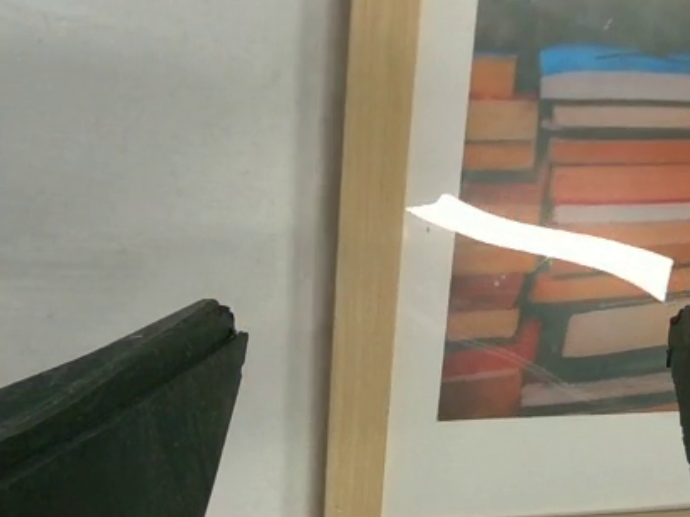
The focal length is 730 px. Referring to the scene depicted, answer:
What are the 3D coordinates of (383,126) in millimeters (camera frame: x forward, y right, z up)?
(240, 13, 44)

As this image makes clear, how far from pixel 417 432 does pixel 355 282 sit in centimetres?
7.2

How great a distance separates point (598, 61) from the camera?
9.44 inches

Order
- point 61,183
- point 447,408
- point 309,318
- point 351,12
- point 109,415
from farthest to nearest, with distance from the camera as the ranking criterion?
point 447,408 → point 309,318 → point 351,12 → point 61,183 → point 109,415

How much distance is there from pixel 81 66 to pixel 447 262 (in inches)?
5.19

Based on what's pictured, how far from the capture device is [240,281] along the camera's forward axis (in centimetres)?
24.3

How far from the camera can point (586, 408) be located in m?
0.294

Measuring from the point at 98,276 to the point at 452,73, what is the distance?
4.86 inches

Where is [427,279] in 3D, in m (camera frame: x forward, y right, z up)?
(0.264, 0.031, -0.008)

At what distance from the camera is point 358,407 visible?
279 mm

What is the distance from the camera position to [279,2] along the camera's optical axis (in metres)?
0.221

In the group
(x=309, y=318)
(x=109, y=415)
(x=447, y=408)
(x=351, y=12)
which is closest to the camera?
(x=109, y=415)

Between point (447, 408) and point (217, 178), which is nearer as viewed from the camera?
point (217, 178)

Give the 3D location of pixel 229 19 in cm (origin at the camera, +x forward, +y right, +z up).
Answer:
(21.5, -3.2, 6.9)

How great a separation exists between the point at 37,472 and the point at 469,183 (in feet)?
0.610

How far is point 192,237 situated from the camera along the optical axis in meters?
0.229

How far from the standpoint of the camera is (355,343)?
0.881 feet

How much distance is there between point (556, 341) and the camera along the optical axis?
27.9 centimetres

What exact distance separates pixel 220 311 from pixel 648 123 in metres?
0.181

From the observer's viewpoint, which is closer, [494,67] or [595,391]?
[494,67]

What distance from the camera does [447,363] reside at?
0.915 ft

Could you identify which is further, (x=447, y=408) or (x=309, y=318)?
(x=447, y=408)

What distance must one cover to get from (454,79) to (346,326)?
0.311 feet
